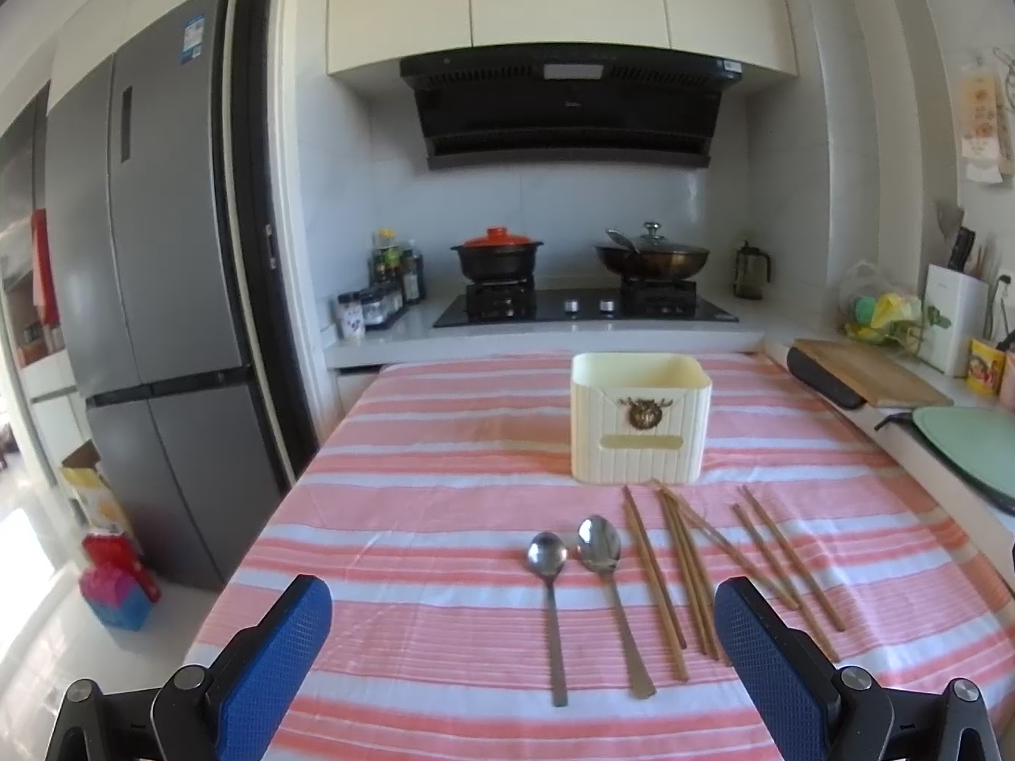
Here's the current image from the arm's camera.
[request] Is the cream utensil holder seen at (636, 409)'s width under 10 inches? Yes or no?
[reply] Yes.
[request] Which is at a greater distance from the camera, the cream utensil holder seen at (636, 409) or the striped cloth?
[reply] cream utensil holder
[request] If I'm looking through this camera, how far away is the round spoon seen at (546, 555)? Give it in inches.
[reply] 16
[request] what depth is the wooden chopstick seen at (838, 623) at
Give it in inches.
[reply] 12
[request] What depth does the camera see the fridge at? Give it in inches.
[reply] 40
